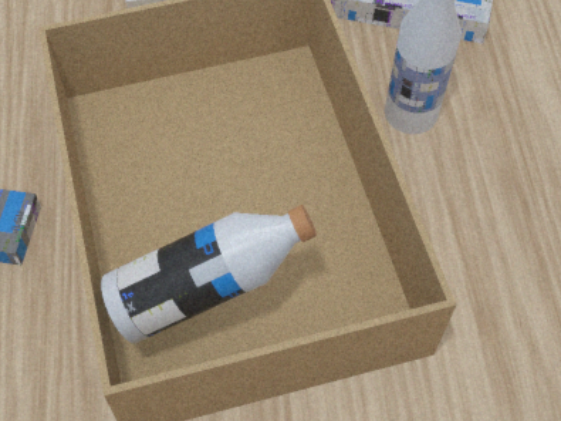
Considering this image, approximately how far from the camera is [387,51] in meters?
1.036

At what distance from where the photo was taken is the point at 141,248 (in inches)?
35.54

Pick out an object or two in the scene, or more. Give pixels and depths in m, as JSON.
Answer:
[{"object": "bottle", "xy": [200, 270], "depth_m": 0.741}]

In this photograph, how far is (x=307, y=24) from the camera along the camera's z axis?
1.002 meters

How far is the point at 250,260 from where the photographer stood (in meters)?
0.738

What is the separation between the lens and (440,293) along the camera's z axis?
2.508 feet

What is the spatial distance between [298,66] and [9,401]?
19.04 inches

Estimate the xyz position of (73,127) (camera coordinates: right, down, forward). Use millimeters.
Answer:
(-231, -93, 975)

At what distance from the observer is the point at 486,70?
102.4 cm

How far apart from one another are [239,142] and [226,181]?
5.1cm

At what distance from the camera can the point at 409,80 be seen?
0.902m

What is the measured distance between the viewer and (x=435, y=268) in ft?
2.516

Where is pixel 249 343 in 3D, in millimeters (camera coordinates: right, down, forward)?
(-30, 128, 854)
